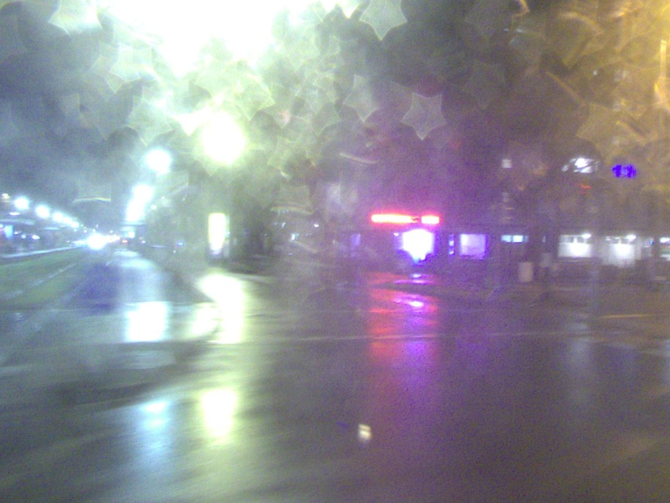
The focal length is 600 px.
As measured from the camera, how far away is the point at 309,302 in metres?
15.7

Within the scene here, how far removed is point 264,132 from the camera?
186 ft

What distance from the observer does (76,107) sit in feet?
19.7

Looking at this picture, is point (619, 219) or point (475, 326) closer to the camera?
point (475, 326)

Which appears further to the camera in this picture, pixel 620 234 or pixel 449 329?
pixel 620 234

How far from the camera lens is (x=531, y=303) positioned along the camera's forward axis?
54.8 feet

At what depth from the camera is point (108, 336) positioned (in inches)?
349

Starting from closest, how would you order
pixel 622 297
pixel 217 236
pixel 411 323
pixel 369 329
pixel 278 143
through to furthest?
pixel 369 329, pixel 411 323, pixel 622 297, pixel 217 236, pixel 278 143

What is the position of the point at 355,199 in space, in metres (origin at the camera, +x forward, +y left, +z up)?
(53.65, -1.79, 4.49)

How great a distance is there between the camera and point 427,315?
13546mm

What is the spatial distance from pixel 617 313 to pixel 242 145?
46699 millimetres

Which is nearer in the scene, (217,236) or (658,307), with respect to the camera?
(658,307)

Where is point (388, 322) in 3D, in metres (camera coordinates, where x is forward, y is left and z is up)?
(12.01, -1.07, -1.36)

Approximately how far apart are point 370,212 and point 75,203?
44161mm

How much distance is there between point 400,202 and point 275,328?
3734cm

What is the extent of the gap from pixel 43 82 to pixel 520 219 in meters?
48.7

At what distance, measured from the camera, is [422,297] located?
60.2ft

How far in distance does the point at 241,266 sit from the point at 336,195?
2016cm

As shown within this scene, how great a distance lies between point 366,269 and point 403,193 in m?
11.9

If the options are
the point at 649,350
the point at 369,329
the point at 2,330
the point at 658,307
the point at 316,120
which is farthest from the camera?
the point at 316,120

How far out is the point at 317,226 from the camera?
4368cm

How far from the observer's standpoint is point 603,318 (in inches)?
559

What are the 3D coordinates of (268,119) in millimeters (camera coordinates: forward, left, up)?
(56812, 6409, 12202)
